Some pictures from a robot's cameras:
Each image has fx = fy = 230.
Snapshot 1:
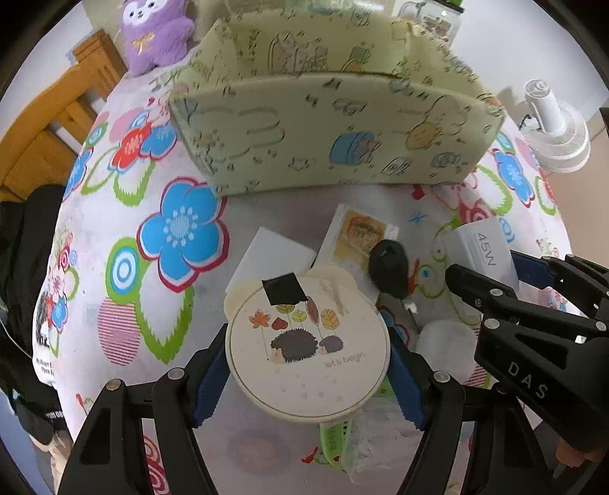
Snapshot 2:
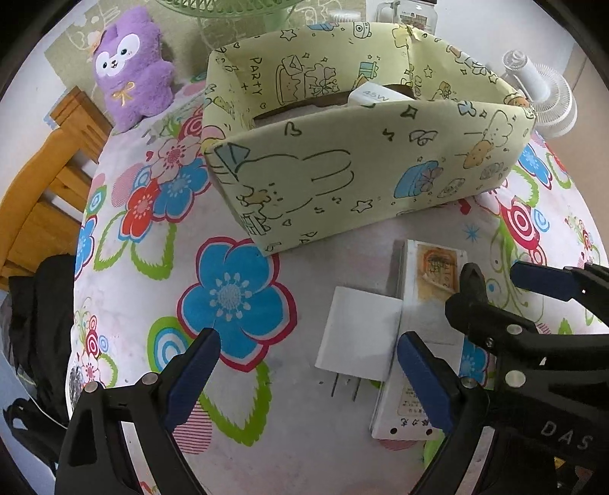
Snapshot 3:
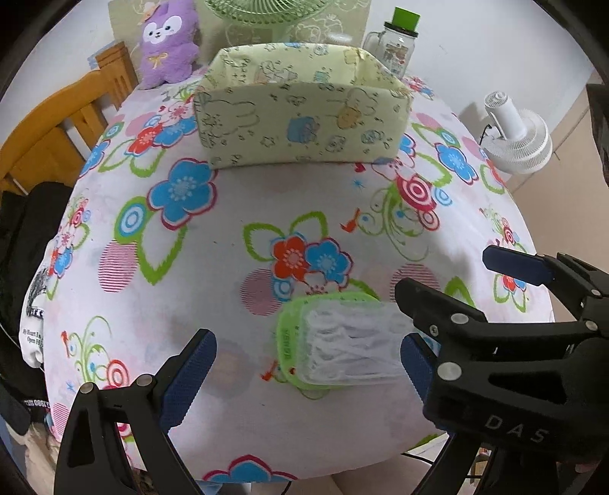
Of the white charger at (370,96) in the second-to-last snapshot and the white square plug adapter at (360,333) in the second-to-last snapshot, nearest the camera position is the white square plug adapter.
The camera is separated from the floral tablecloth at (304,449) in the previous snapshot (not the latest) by 117 mm.
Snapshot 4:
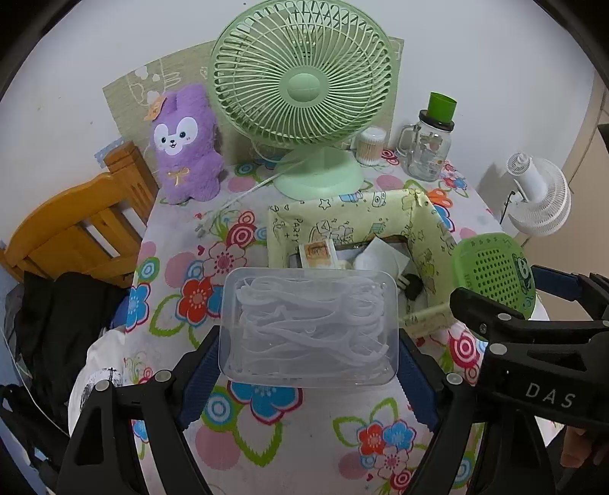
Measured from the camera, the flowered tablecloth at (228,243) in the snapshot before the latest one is 197 mm away.
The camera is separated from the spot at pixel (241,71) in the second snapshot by 140 mm.
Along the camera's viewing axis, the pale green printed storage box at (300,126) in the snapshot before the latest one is 184 mm out.
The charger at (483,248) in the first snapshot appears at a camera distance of 115 mm.
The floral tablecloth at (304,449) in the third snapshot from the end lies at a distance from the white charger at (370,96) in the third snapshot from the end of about 273 mm.
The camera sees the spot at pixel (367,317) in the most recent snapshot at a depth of 108 mm.
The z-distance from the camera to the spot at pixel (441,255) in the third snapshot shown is 213 mm.
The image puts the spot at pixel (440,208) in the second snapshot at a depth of 158 mm.
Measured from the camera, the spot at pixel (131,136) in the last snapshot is 328 mm away.
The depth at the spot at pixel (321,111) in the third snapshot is 170 mm.
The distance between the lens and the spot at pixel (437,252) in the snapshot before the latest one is 214 mm.
